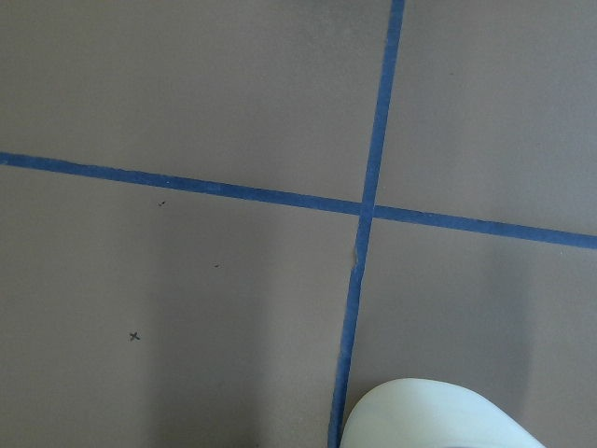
The estimated depth of point x=39, y=225 from the camera is 13.5 inches.
The camera depth at point x=350, y=120 is 13.3 inches.
In camera coordinates, point x=189, y=205 has a depth of 13.4 inches.
The image puts point x=204, y=149 at a depth of 13.4 inches.
